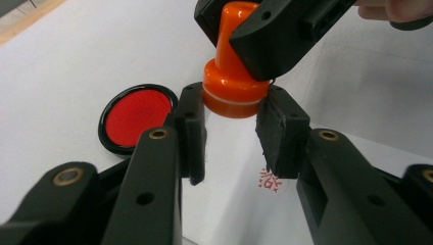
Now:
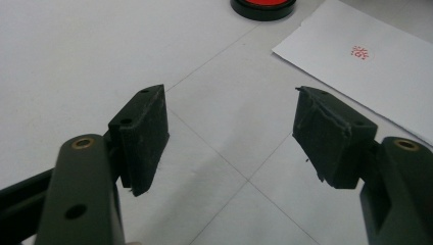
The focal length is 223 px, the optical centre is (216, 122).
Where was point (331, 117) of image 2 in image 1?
on the gripper
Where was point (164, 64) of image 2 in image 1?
out of view
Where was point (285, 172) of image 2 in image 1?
out of view
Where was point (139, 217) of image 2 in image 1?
out of view
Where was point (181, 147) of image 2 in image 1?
out of view
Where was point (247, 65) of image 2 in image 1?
out of view
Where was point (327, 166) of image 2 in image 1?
on the gripper
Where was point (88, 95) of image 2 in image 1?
out of view
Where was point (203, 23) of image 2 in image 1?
hidden
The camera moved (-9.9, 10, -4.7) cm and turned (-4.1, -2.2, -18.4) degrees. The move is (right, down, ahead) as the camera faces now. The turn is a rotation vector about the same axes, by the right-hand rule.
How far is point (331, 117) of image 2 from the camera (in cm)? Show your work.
Same point in image 1: it moves with the camera, so can't triangulate
Estimated depth ≈ 8.3 cm
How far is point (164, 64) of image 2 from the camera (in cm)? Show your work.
Same point in image 1: out of view, so can't triangulate
Estimated depth ≈ 19.1 cm
